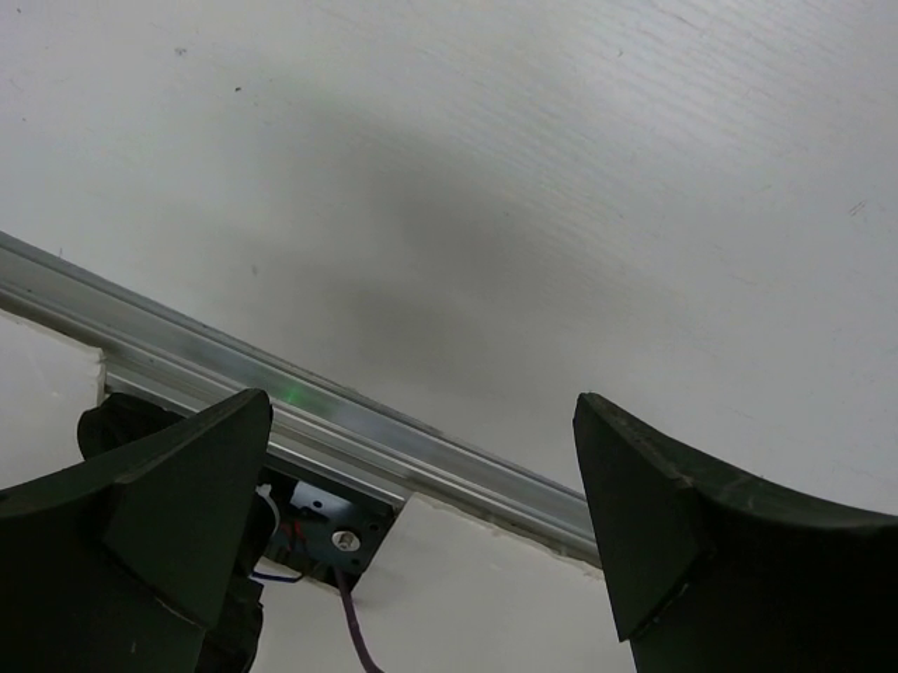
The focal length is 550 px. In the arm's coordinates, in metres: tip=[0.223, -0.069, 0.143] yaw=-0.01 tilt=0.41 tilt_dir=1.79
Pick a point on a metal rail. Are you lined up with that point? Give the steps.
Metal rail: at (170, 358)
Spot straight below the gripper: (456, 249)
Gap right in the image ≈ -0.175 m
Gap up in the image ≈ -0.080 m
Image right, in the arm's axes = (cos(yaw), sin(yaw)) = (cos(-0.01), sin(-0.01)) = (1.000, -0.010)
Image up, in the arm's axes = (-sin(yaw), cos(yaw)) = (0.010, 1.000)
Move = gap right × image right + gap up × image up = -0.175 × (1.000, -0.010) + (-0.080) × (0.010, 1.000) = (-0.176, -0.078) m
Goal = tip + move = (0.223, -0.069) + (-0.176, -0.078) = (0.047, -0.147) m
Length of the move = √((-0.176)² + (-0.078)²) = 0.193 m
Lined up (within 0.02 m)? 0.193 ≥ 0.02, so no
